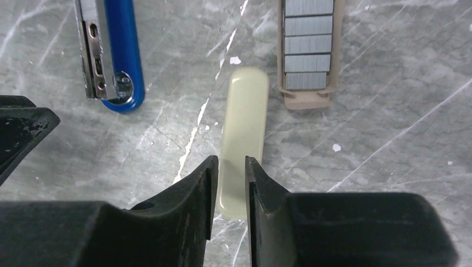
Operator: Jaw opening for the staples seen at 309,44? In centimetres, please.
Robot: 1.3 cm
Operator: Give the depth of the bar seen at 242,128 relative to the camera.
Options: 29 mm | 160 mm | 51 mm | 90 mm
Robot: 160 mm
